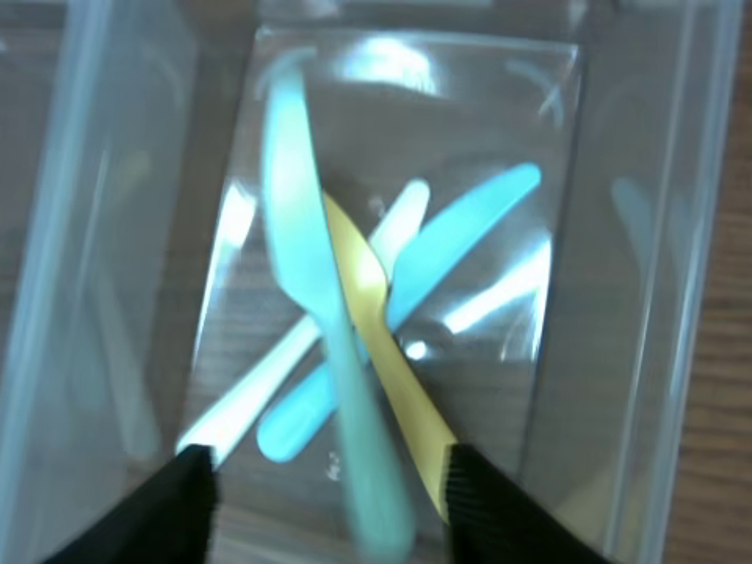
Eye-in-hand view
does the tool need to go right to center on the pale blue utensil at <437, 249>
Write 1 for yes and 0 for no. 1
